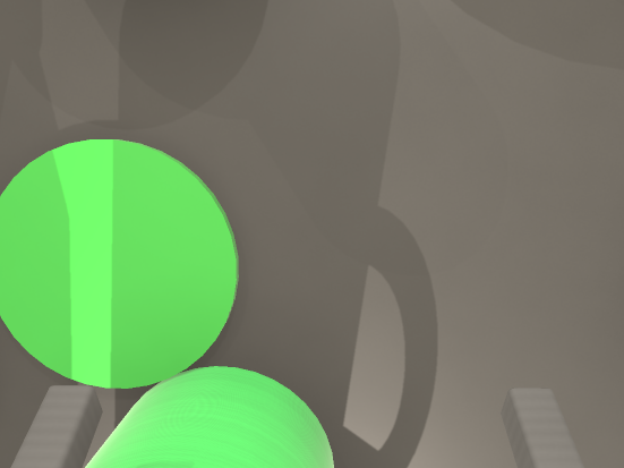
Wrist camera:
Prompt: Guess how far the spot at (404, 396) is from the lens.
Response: 19.2 centimeters.

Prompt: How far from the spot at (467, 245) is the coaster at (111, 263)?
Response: 11.9 centimeters.

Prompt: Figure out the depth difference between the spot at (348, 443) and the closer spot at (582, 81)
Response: 2.6 centimeters.

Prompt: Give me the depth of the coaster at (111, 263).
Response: 18.6 centimeters.

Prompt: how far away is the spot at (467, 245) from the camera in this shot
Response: 18.2 centimeters.

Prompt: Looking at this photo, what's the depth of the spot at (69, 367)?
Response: 19.3 centimeters.

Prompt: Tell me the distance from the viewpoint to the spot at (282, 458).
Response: 15.6 centimeters.

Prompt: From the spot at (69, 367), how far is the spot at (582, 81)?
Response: 19.5 centimeters.

